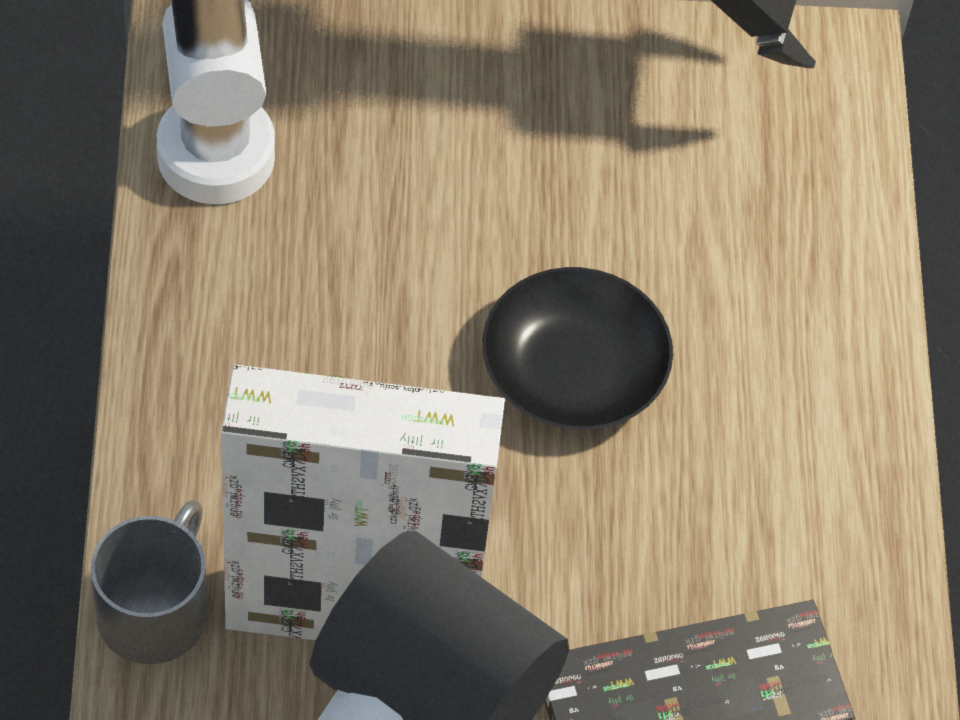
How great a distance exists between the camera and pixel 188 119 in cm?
237.0

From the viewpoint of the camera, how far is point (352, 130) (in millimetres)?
2514

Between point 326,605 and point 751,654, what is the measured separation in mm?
324

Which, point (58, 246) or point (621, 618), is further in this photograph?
point (58, 246)

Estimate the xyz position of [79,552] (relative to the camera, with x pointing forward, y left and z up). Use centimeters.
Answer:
(307.9, 41.3, -19.8)

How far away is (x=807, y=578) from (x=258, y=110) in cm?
59.8

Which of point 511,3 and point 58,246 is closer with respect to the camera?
point 511,3

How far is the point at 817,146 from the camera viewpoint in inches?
99.82

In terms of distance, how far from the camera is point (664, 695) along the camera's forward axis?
2233mm

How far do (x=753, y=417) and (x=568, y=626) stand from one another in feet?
0.80

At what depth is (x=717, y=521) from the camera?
92.04 inches

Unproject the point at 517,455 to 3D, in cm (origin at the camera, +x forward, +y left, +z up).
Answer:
(235.8, -3.0, -7.5)

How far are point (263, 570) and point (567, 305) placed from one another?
392mm

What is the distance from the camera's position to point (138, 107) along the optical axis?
251.3 cm

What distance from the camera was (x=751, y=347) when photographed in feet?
7.96

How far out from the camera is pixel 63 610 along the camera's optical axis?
3043 mm
